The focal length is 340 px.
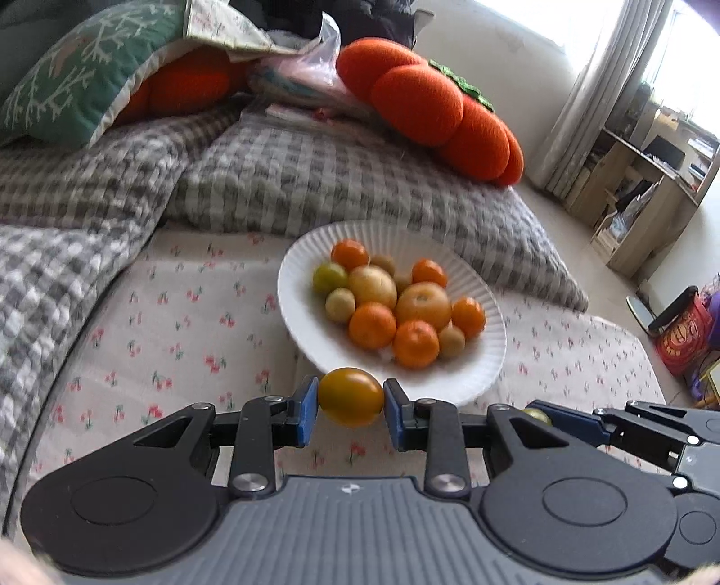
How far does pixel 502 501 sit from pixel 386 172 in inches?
16.11

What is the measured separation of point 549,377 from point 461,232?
20.2 centimetres

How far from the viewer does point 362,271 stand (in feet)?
0.957

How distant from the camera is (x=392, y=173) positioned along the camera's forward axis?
40.4 centimetres

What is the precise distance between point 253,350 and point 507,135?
1.623ft

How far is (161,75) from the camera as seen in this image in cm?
34.5

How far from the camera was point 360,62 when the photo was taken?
0.389 m

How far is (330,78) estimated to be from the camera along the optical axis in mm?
485

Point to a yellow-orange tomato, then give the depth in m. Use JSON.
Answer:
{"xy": [351, 396], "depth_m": 0.138}

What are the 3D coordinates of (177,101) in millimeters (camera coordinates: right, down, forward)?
(-260, -312, 388)

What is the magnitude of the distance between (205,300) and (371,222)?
0.196 metres

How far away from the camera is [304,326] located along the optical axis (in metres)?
0.251

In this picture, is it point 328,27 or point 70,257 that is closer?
point 70,257

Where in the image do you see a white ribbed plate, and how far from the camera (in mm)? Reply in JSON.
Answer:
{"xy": [297, 288], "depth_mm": 276}

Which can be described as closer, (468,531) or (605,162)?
(468,531)

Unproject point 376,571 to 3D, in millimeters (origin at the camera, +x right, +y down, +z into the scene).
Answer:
(4, 40, 39)

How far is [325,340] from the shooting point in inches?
10.07

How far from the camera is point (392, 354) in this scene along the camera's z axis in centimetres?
27.5

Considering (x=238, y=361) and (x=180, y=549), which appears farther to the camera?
(x=238, y=361)
